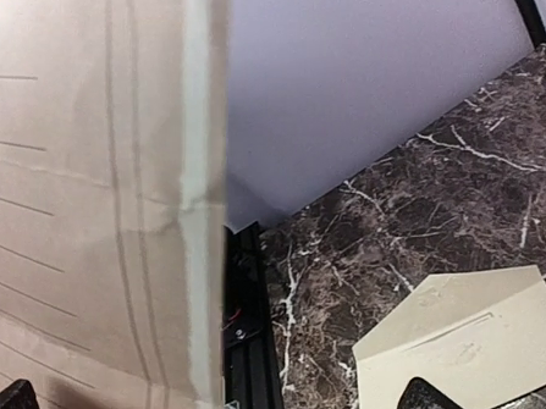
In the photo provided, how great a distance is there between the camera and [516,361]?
32.2 cm

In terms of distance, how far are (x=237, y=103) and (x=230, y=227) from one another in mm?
247

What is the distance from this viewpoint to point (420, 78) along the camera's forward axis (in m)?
0.739

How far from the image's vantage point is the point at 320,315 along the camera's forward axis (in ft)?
1.731

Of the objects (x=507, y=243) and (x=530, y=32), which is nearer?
(x=507, y=243)

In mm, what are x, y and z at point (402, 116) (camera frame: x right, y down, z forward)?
(249, -165, 764)

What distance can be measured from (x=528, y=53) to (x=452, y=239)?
54.4cm

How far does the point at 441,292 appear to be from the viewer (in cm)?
40.1

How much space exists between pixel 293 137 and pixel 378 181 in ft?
0.572

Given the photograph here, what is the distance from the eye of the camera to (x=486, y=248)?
0.446 m

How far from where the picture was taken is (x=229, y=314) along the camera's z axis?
0.620 meters

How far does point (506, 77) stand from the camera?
68.6 centimetres

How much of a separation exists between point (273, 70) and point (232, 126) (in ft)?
0.405

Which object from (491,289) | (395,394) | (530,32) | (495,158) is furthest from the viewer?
(530,32)

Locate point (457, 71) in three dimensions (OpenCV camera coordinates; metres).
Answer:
(0.366, -0.254, 0.740)

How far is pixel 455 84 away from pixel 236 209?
497 mm

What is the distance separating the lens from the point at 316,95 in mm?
730

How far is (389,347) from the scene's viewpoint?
16.57 inches

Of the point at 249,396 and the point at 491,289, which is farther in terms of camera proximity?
the point at 249,396

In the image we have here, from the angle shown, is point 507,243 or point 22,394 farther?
point 507,243

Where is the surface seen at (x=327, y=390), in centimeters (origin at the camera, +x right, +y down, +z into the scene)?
(6.4, 20.2, 42.7)

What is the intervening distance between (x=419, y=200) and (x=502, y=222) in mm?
149

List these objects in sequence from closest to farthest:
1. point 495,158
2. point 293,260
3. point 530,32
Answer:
point 495,158, point 293,260, point 530,32
